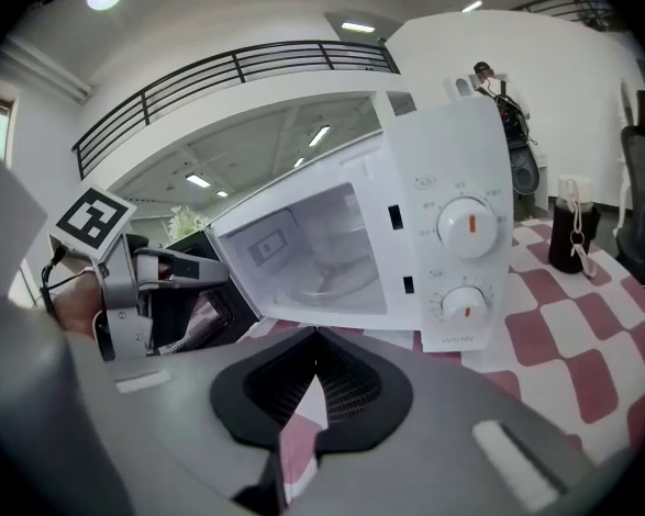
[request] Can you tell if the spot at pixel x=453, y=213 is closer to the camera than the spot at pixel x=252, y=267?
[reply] Yep.
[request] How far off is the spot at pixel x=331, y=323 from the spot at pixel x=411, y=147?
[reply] Approximately 26.0 cm.
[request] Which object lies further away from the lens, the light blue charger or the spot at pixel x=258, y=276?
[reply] Not visible.
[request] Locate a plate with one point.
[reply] x=337, y=281
